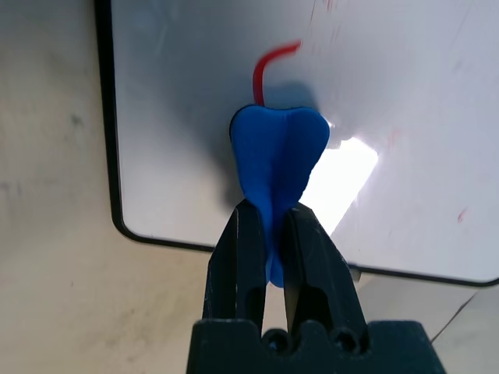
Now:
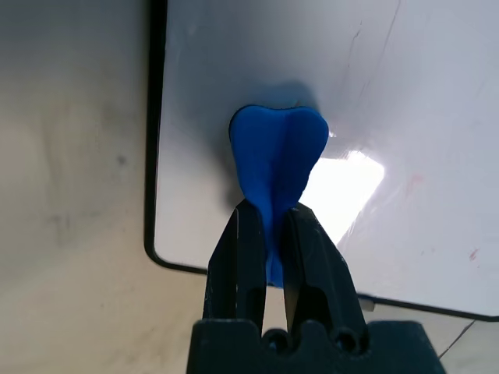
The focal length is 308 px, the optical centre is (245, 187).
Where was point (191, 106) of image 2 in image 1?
[146, 57]
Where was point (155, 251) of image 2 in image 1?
[124, 223]
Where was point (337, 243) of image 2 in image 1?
[316, 208]
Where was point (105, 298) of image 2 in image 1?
[74, 275]
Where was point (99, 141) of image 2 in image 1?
[46, 97]
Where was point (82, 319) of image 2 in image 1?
[50, 297]
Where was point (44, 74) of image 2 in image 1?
out of view
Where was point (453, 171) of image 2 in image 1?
[435, 123]
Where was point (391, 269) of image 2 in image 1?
[374, 236]
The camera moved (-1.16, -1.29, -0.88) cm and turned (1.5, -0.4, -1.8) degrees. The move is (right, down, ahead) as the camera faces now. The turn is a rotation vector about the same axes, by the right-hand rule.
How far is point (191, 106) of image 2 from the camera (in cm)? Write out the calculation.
Same point in image 1: (146, 57)
Lens distortion: small
With the camera's turn undone = (146, 57) rotated by (-1.5, 0.4, 1.8) degrees = (153, 64)
Parallax in y = 64 - 106 = -42 px
Pixels from centre = 64 - 187 = -123 px
Depth = (focal length × move down - pixels from centre × move ahead) / parallax = (308 × (-1.29) - (-123) × (-0.88)) / (-42) = (-397.32 - 108.24) / (-42) = -505.56 / (-42) = 12.0 cm
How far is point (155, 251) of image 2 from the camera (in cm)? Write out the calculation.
Same point in image 1: (124, 223)
Lens distortion: small
With the camera's turn undone = (124, 223) rotated by (-1.5, 0.4, 1.8) degrees = (125, 227)
Parallax in x = 125 - 155 = -30 px
Pixels from centre = 125 - 245 = -120 px
Depth = (focal length × move right - pixels from centre × move ahead) / parallax = (308 × (-1.16) - (-120) × (-0.88)) / (-30) = (-357.28 - 105.6) / (-30) = -462.88 / (-30) = 15.4 cm
